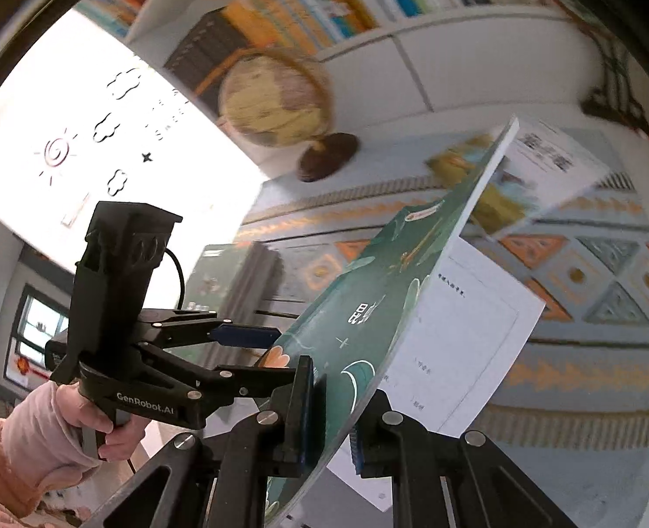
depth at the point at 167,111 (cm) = 146.6
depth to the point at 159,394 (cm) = 10.7
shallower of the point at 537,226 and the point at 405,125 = point at 537,226
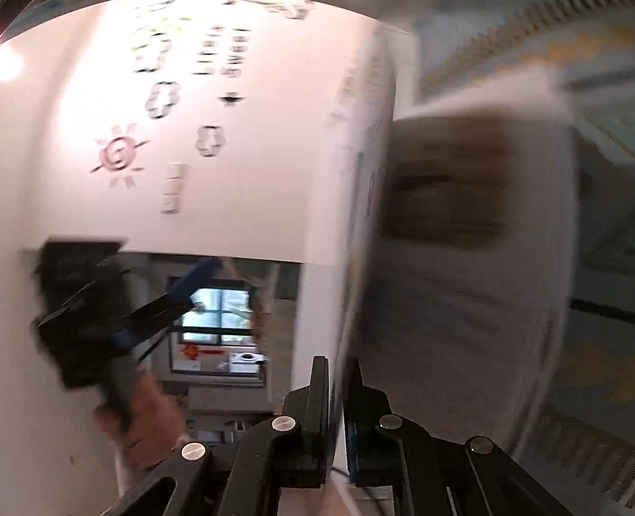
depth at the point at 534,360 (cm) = 10.8
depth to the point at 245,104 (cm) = 142.0
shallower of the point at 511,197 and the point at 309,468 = point at 309,468
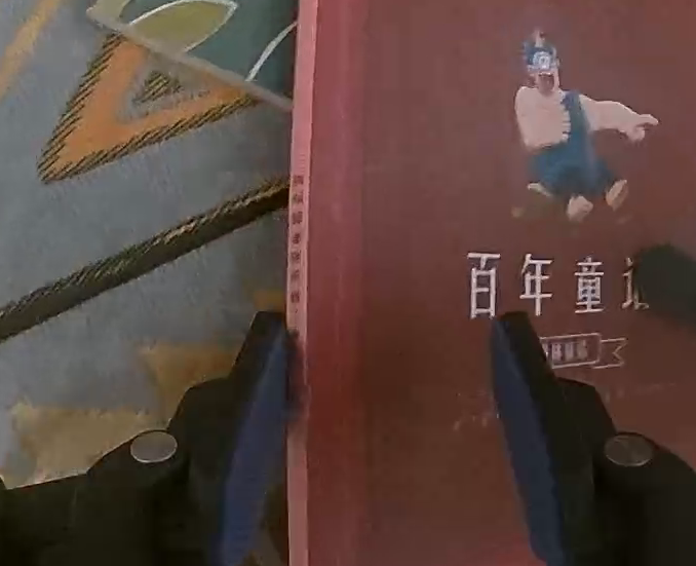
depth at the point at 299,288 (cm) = 12.3
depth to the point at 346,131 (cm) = 13.2
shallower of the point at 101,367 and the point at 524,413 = point at 524,413
